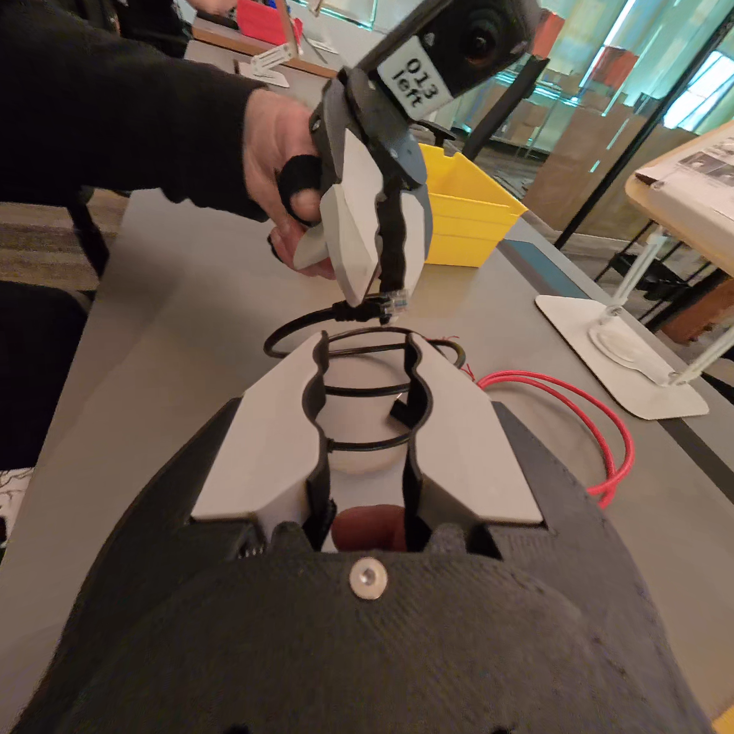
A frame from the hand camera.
Guess how far point (93,465) is from the lens. 0.190 metres
Guess how far point (621,52) is from the lens. 3.954 metres
Guess how far point (694,345) is from the lens. 2.192 metres
Guess how far point (187,678) is from the lens. 0.040 metres
Guess how far point (418,79) is from the lens. 0.180 metres
Guess how far point (202,138) is from the lens. 0.211 metres
At what distance from the camera does point (68,222) appear? 1.373 metres
